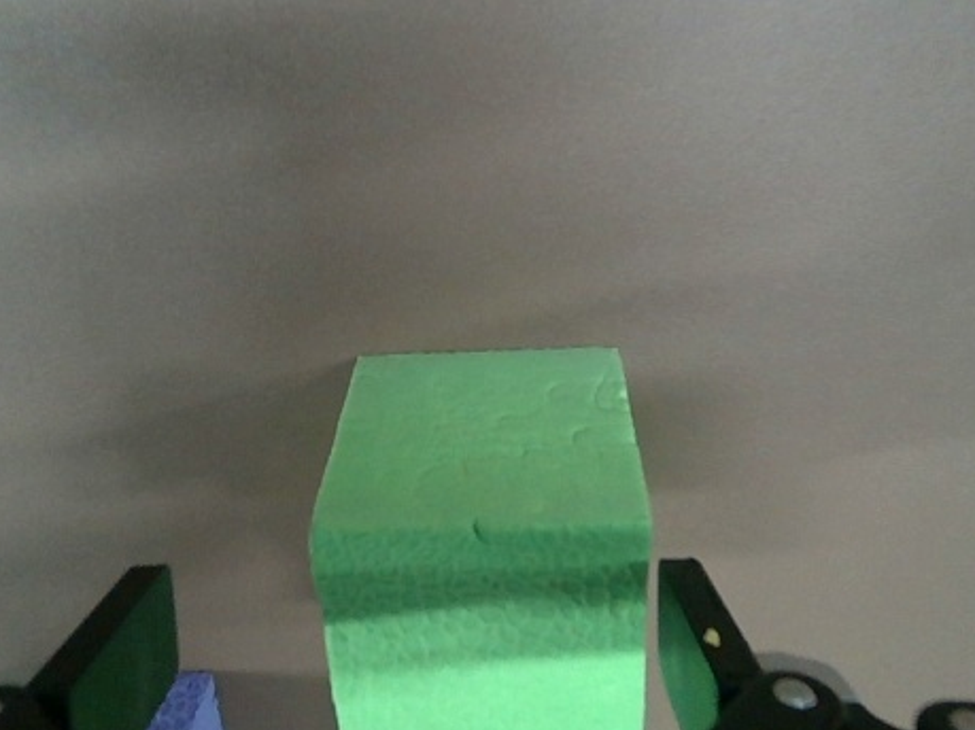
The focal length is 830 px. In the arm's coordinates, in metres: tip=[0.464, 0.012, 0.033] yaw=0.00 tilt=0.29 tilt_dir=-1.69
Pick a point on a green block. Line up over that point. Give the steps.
Green block: pixel (489, 610)
Where the gripper would land: (418, 571)
Error right in the picture ≈ 0.014 m
Error up in the picture ≈ 0.012 m (measured parallel to the ground, though from here the point appears below the landing spot)
Picture right, in the arm's axes = (cos(yaw), sin(yaw)) = (cos(0.00), sin(0.00)) = (1.000, 0.000)
Picture up, in the arm's axes = (-sin(yaw), cos(yaw)) = (0.000, 1.000)
Move = error right × picture right + error up × picture up = 0.014 × (1.000, 0.000) + 0.012 × (0.000, 1.000) = (0.014, 0.012) m
New position = tip + move = (0.464, 0.012) + (0.014, 0.012) = (0.478, 0.024) m
Distance to move = √(0.014² + 0.012²) = 0.018 m
Lined up to begin with (within 0.02 m)? 0.018 < 0.02, so yes
